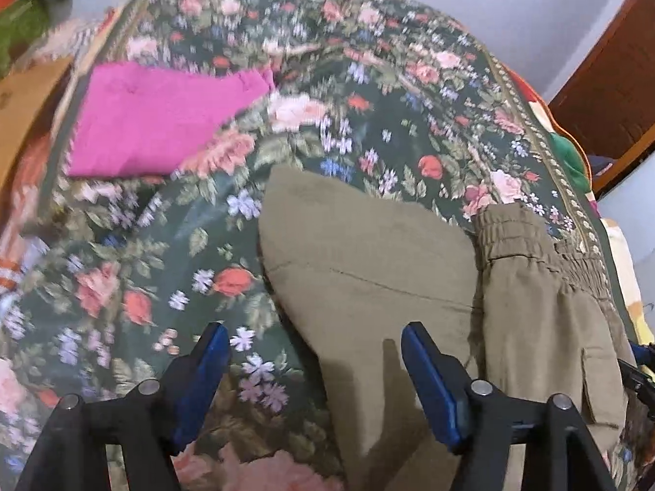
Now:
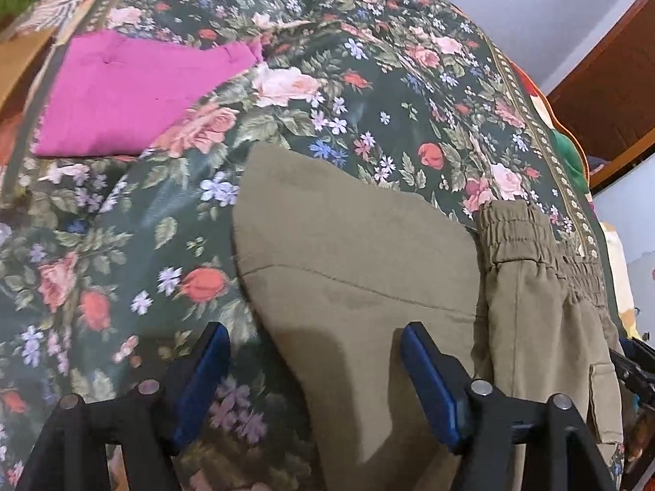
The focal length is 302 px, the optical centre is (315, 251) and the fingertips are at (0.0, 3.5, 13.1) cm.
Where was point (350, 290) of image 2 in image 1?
[361, 285]
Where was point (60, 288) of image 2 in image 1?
[98, 294]
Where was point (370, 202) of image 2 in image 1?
[375, 212]
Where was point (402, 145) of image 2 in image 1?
[403, 160]
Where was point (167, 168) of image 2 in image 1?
[197, 187]
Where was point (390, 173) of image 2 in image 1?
[393, 185]
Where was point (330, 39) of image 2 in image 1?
[334, 65]
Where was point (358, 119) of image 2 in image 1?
[362, 138]
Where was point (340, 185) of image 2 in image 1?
[348, 198]
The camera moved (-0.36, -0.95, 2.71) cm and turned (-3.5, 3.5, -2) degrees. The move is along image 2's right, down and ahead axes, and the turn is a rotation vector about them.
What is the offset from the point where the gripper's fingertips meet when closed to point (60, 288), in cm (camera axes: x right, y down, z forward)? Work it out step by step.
In image 1: (98, 294)
Lens distortion: too large to triangulate
Depth by eye ~ 15.6 cm
Right of the camera ~ -18.2 cm
Down from the camera ~ 2.7 cm
From the fingertips = (right, down, depth) - fingertips = (-18.2, 2.7, 15.6) - (0.0, 3.5, 13.1) = (-18.2, -0.8, 2.5) cm
Would the fingertips close on that exact spot? no
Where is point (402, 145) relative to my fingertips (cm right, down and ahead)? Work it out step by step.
In image 1: (403, 160)
Lens distortion: small
Corrected for the turn = (403, 160) rotated by (3.5, -3.5, 2) degrees = (388, 144)
Parallax in x = 388 - 402 = -14 px
Pixels from centre = 388 - 315 = 73 px
Depth = (focal length * move right - pixels from centre * move ahead) / parallax = (302 * (-0.36) - 73 * 2.71) / (-14) = (-108.72 - 197.83) / (-14) = -306.55 / (-14) = 21.9 cm
Right of the camera ~ 6.8 cm
Down from the camera ~ -8.3 cm
From the fingertips = (right, down, depth) - fingertips = (6.8, -8.3, 21.9) - (0.0, 3.5, 13.1) = (6.8, -11.8, 8.8) cm
Would the fingertips close on that exact spot? no
